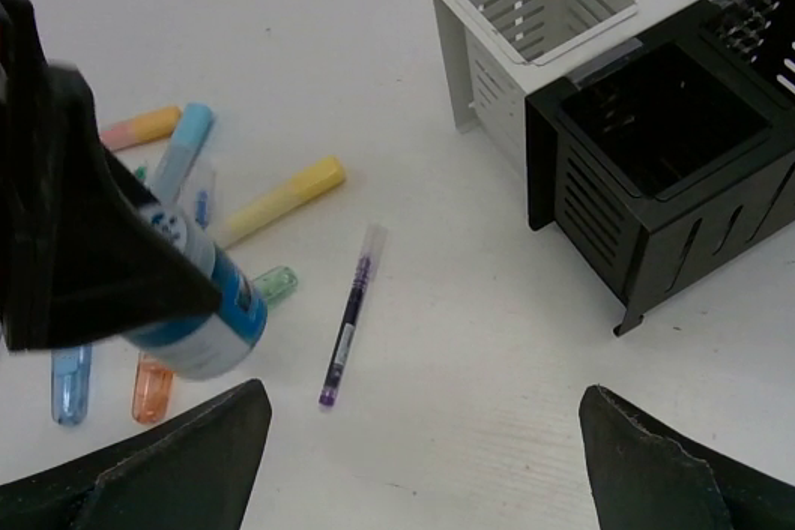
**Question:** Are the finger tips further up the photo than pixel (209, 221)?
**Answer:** No.

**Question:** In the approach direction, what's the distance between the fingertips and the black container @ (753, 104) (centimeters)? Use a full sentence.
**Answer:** The remaining forward travel before the fingers are even with the black container @ (753, 104) is 19 cm.

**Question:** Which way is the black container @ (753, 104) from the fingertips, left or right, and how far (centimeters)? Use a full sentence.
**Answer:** Taken left-right from the claw, the black container @ (753, 104) is located 16 cm to the right.

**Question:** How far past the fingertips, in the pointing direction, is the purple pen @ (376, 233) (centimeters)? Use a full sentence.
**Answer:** The forward distance from the fingertips along the tool axis to the purple pen @ (376, 233) is 26 cm.

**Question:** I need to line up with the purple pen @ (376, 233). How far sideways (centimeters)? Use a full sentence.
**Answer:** The lateral move that lines the hand up with the purple pen @ (376, 233) is 5 cm to the left.

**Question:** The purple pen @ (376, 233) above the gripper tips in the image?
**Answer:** Yes.

